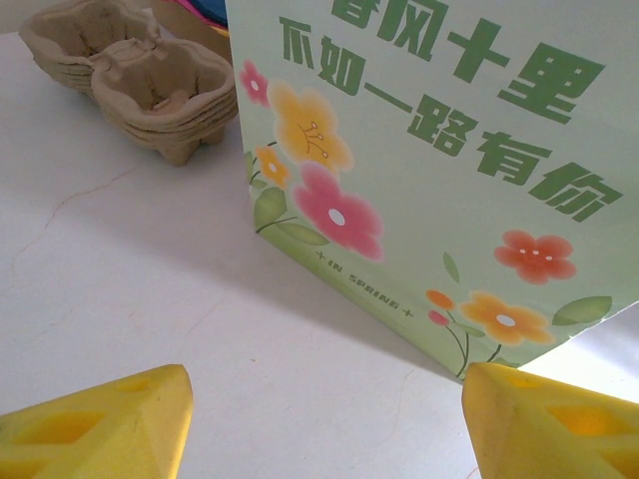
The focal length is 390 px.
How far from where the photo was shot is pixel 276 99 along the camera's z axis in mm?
192

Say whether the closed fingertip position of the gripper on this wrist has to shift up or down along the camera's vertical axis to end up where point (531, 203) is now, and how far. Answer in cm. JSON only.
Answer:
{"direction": "up", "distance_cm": 4.8}

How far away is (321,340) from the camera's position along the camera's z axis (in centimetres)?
28.0

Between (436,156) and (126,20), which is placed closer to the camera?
(436,156)

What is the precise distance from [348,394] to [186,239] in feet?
0.57

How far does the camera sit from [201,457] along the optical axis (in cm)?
23.2

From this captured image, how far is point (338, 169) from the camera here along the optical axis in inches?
7.80

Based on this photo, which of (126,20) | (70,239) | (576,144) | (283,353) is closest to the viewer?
(576,144)

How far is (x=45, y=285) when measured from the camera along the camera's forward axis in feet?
0.94

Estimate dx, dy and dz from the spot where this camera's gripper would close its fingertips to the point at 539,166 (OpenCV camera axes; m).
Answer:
(0.071, -0.059, 0.035)

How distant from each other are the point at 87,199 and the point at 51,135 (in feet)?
0.32

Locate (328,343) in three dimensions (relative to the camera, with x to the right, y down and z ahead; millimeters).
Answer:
(6, 75, 279)

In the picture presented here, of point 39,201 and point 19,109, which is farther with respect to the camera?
point 19,109

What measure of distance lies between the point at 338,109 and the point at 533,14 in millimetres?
83

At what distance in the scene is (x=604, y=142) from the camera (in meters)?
0.11

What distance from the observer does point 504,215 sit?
15.2 centimetres

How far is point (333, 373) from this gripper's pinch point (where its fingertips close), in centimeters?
18.3

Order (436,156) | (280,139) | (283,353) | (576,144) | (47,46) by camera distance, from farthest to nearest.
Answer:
(47,46), (283,353), (280,139), (436,156), (576,144)

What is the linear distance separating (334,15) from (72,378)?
0.26 m

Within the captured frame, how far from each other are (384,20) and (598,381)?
291 mm

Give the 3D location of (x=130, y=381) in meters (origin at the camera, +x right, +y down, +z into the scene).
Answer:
(-0.040, 0.030, 0.083)

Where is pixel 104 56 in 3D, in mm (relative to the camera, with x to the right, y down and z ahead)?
(-189, -160, 340)

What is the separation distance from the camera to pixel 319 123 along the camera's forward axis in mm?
184

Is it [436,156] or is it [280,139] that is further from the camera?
[280,139]

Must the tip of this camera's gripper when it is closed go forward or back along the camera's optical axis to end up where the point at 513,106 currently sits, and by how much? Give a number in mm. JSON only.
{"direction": "forward", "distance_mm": 27}

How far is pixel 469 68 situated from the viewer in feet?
0.40

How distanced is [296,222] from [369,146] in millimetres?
108
